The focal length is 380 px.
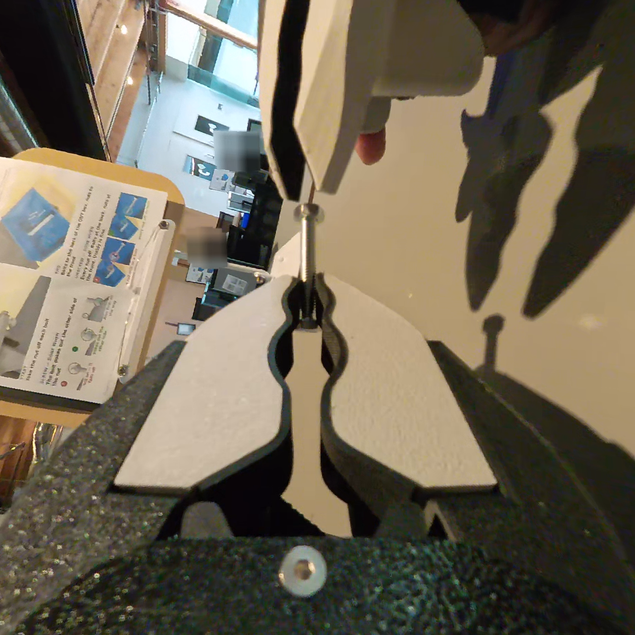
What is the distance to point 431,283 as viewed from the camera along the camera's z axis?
20.3 cm

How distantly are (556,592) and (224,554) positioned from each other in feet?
0.148

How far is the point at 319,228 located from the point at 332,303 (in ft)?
1.020

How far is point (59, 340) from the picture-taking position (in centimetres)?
45.8

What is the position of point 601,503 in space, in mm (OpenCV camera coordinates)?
(77, 51, 107)

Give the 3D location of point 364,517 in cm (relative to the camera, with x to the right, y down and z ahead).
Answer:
(2.4, 10.3, 20.0)

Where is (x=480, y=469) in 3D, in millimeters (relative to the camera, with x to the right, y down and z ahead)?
(29, 27, 69)

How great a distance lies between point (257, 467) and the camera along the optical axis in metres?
0.068

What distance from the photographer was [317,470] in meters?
0.273

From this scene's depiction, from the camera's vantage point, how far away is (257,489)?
0.231ft

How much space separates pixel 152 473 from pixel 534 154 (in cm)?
17.8

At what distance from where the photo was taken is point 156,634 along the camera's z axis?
0.146 ft

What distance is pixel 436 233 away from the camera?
209 mm

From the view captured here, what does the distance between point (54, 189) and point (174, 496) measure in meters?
0.562

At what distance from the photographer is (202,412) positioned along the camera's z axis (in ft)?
0.252

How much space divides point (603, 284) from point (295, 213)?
10.2 cm

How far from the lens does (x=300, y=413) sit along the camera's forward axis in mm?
328

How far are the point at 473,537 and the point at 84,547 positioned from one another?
57 millimetres
